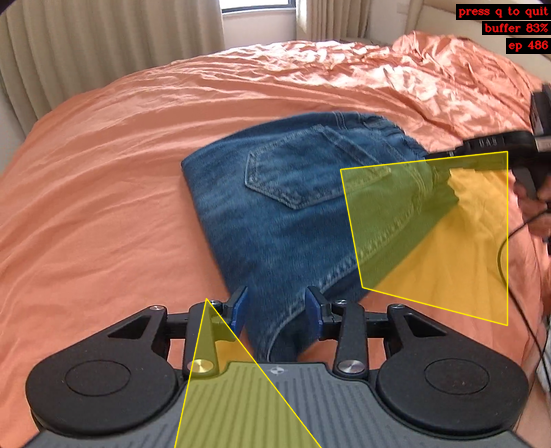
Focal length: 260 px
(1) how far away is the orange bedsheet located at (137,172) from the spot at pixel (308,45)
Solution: Approx. 98 centimetres.
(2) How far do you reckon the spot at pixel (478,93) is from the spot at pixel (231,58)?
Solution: Approx. 93 centimetres.
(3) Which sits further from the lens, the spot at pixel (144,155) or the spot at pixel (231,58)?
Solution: The spot at pixel (231,58).
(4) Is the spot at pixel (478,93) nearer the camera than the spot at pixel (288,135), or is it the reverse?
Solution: The spot at pixel (288,135).
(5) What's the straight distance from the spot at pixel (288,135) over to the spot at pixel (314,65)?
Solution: Approx. 51 centimetres.
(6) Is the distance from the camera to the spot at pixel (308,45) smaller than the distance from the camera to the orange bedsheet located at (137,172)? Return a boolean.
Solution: False
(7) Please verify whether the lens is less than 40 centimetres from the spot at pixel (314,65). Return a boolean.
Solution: False
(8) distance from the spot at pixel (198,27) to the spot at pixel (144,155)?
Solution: Approx. 133 centimetres.
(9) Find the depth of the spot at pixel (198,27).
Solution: Approx. 112 centimetres.
